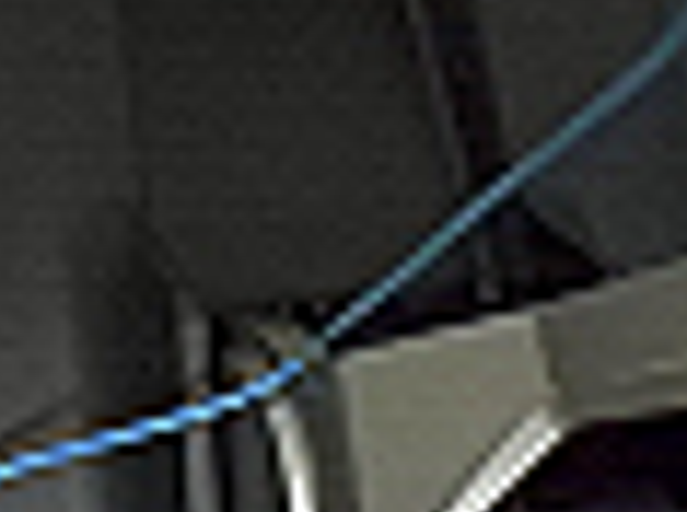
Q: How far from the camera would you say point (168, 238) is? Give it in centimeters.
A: The camera sees point (168, 238) at a depth of 46.7 cm.
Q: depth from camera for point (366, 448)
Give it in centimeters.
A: The camera sees point (366, 448) at a depth of 36.2 cm.
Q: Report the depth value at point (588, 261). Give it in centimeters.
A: The distance between the lens and point (588, 261) is 53.3 cm.
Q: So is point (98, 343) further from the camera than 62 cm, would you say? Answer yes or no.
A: No
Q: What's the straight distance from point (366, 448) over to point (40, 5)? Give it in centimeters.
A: The segment joining point (366, 448) and point (40, 5) has a length of 22.6 cm.
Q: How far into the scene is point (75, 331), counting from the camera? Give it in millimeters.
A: From the lens, point (75, 331) is about 404 mm away.
